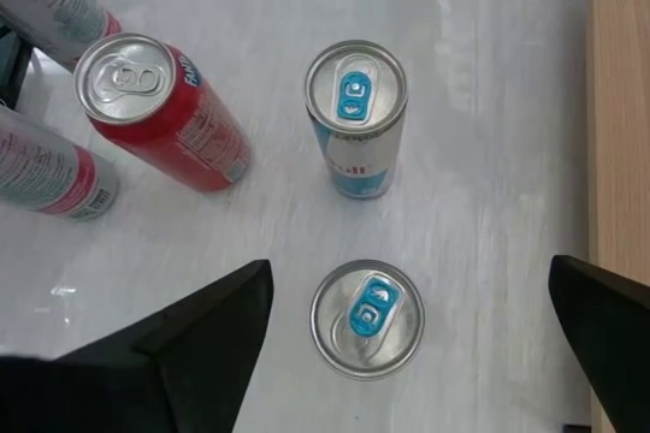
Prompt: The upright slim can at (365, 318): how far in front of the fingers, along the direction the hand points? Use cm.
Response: 5.0

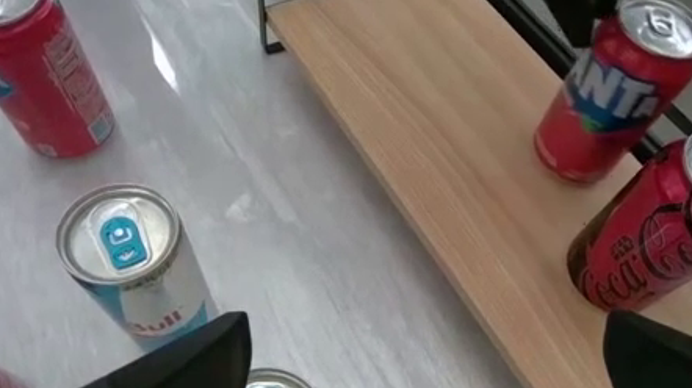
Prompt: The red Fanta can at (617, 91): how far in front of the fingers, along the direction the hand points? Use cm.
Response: 23.6

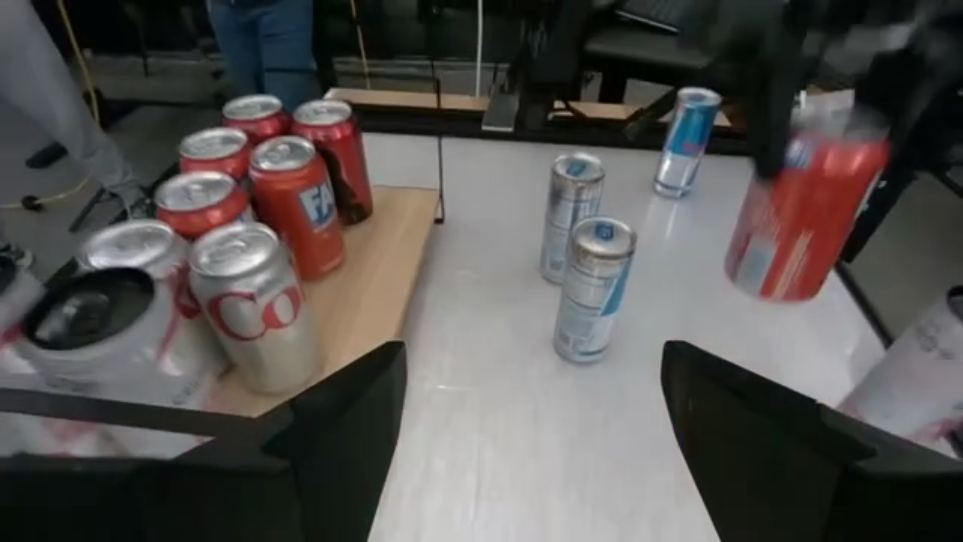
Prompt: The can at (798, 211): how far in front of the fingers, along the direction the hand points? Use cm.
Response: 18.6

